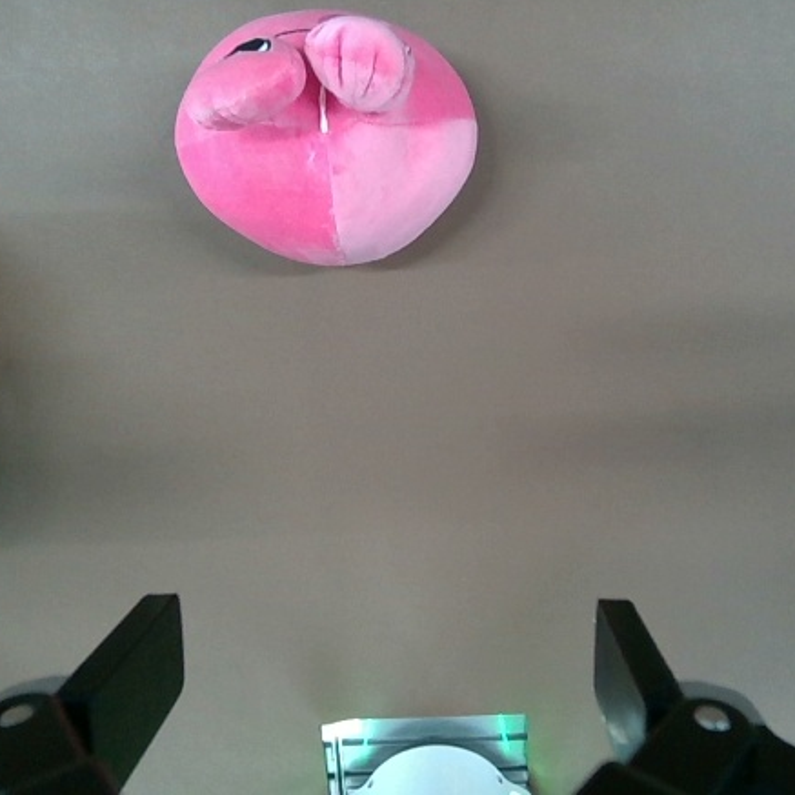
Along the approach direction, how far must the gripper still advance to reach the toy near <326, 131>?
About 23.2 cm
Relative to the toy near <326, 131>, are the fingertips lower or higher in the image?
Lower
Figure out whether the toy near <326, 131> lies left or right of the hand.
Left
